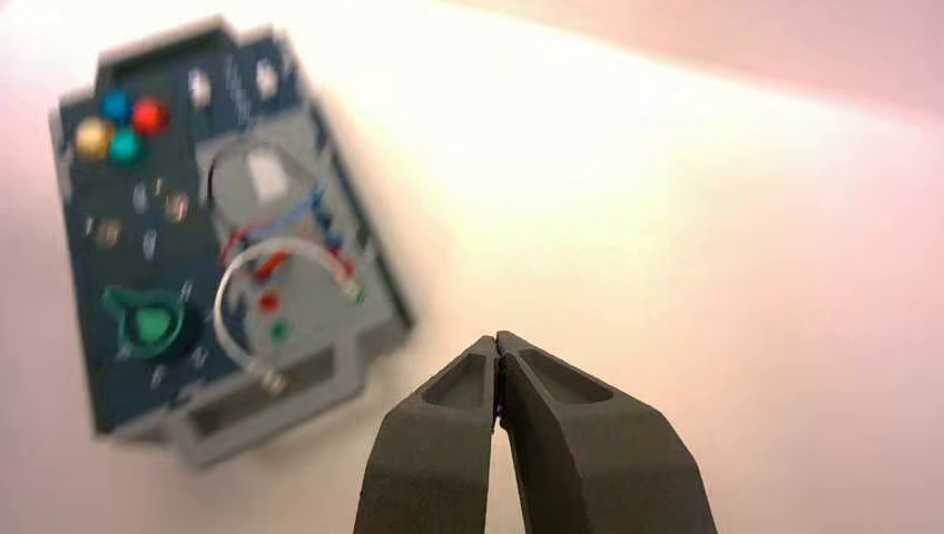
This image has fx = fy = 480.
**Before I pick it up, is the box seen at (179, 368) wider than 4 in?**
yes

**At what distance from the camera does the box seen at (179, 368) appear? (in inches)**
around 12.4 in

